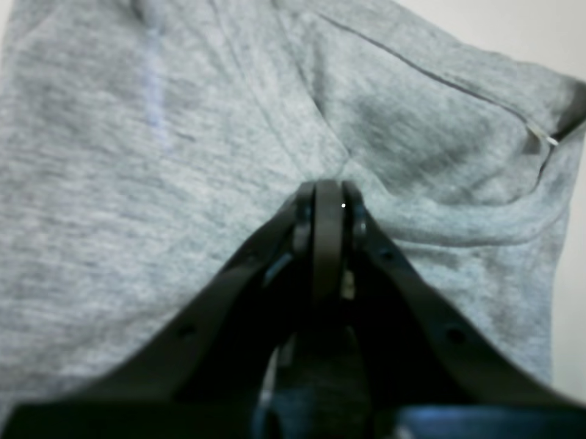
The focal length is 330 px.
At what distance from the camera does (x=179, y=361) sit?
0.187 feet

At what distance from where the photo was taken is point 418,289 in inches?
2.85

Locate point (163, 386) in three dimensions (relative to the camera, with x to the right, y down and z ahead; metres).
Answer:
(-0.019, 0.025, 0.052)

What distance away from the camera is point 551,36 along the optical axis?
0.19 metres

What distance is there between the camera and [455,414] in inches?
1.49

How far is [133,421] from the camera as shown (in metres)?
0.04

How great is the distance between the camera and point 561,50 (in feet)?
0.62

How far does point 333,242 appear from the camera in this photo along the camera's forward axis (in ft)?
0.32

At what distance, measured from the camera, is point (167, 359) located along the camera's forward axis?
0.06 metres

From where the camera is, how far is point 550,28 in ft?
0.64
